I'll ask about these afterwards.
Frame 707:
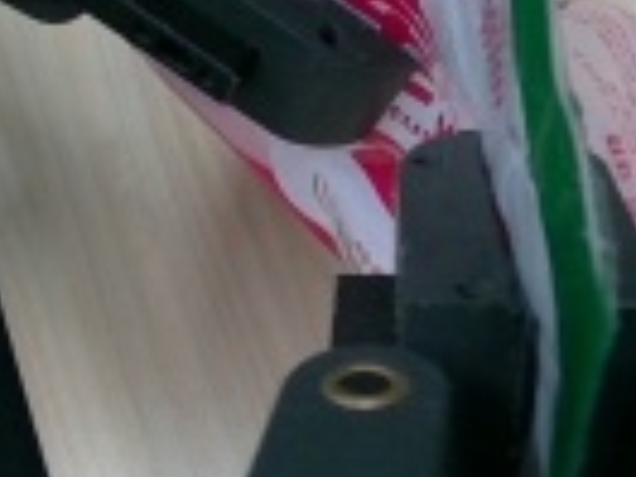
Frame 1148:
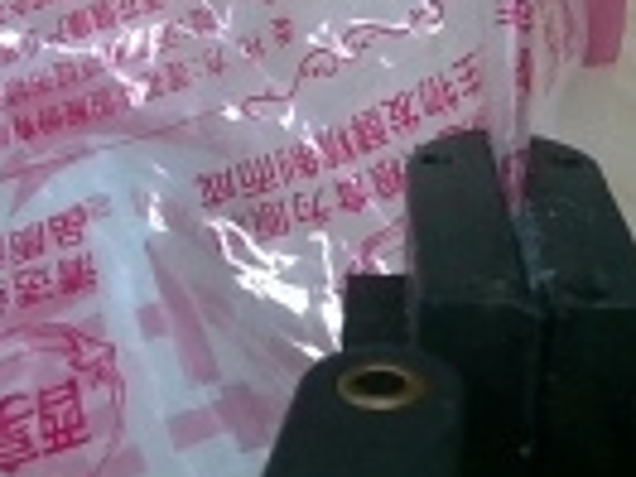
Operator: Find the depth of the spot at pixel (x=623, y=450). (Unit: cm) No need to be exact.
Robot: 8 centimeters
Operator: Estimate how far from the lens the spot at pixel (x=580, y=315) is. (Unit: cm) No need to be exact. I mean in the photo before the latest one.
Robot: 8 centimeters
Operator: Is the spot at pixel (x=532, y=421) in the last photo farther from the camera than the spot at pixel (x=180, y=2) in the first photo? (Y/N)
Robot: N
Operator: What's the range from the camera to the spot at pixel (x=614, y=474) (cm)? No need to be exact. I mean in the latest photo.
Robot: 8 centimeters
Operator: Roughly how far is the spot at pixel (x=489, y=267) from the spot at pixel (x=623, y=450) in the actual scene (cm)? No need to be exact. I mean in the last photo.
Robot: 2 centimeters
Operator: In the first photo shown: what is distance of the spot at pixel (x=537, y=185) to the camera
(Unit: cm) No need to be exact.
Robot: 8 centimeters
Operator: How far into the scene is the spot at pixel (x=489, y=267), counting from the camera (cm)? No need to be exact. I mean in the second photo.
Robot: 8 centimeters
